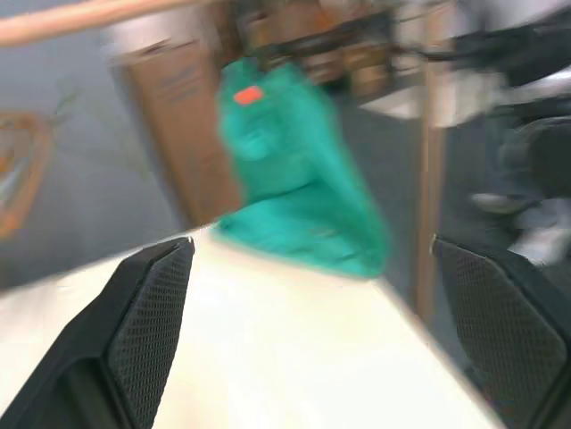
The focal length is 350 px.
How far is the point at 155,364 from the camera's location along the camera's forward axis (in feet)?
0.243

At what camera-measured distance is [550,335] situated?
61 millimetres

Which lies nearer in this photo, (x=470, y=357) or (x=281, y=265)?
(x=470, y=357)

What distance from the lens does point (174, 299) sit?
8.7 cm

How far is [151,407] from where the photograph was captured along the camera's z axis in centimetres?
7.1

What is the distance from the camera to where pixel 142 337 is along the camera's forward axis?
6.8cm

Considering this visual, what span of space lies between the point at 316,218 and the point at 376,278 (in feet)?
0.432

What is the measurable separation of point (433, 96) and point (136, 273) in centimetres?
66.2

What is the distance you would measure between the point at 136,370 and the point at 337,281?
338 mm

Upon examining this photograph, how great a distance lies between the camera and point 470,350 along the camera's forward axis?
8.6 cm

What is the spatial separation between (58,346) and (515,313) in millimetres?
85

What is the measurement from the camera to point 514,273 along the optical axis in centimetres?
7.2

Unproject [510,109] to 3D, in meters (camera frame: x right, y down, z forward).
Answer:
(0.184, -0.089, 0.284)

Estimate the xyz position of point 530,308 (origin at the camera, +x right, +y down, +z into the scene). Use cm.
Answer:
(4.6, 1.7, 6.5)

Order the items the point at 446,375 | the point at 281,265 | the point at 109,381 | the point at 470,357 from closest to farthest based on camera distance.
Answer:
the point at 109,381, the point at 470,357, the point at 446,375, the point at 281,265

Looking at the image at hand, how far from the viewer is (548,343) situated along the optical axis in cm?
6.1

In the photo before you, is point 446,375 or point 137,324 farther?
point 446,375

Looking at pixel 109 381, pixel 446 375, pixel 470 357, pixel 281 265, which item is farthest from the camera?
pixel 281 265

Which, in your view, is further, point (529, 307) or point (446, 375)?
point (446, 375)

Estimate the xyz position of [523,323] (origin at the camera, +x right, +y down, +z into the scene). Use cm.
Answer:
(4.6, 2.0, 6.7)

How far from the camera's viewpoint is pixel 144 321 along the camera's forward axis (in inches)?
2.72

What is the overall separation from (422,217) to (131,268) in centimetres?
77.6
